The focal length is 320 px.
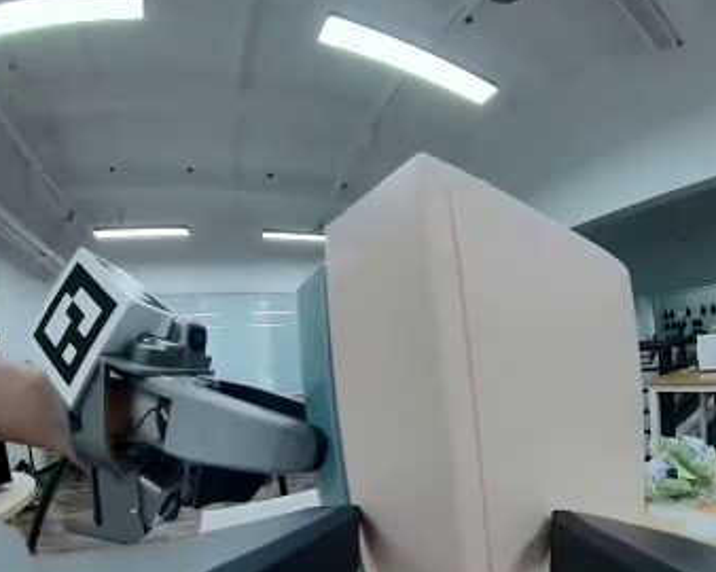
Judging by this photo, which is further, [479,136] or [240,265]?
[240,265]

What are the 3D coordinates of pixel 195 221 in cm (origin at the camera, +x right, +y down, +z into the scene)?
(-272.0, -112.2, 549.9)

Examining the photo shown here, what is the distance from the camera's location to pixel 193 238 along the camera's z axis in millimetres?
5476

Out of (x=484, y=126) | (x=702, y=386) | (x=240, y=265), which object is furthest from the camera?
(x=240, y=265)

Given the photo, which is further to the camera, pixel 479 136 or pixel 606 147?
pixel 479 136

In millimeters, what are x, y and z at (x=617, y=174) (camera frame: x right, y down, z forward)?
(2038, -1048, 2091)

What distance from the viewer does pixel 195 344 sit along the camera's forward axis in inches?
7.87

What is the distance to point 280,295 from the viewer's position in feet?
18.430

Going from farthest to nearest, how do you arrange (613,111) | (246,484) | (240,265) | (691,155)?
(240,265) → (613,111) → (691,155) → (246,484)

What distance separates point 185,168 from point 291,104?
1.798 metres

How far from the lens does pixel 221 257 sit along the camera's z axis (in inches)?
217.93

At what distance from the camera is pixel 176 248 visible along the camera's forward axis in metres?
5.379

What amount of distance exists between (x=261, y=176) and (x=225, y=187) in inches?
23.11

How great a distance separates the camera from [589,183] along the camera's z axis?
234.6 centimetres

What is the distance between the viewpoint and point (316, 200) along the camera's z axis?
5224 millimetres

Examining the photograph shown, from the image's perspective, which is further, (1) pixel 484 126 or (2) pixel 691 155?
(1) pixel 484 126

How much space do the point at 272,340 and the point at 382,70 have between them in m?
4.093

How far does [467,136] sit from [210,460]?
13.635ft

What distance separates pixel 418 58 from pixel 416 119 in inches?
68.98

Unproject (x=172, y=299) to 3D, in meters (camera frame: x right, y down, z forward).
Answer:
(-3.019, 0.128, 5.214)

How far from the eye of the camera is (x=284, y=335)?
543.7 cm

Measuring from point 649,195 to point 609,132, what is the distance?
2.381 feet

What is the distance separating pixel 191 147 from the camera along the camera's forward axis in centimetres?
393.2
